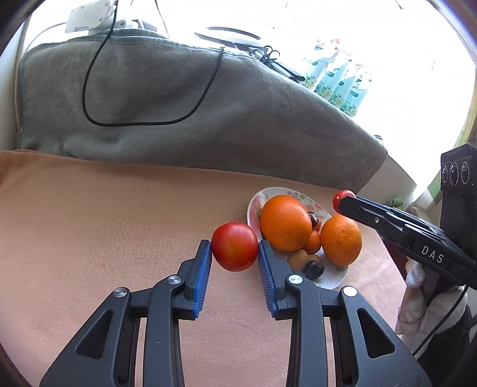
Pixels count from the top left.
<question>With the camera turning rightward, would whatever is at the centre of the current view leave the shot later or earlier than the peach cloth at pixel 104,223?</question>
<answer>Later.</answer>
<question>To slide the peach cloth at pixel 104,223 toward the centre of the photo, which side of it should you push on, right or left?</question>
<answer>Left.</answer>
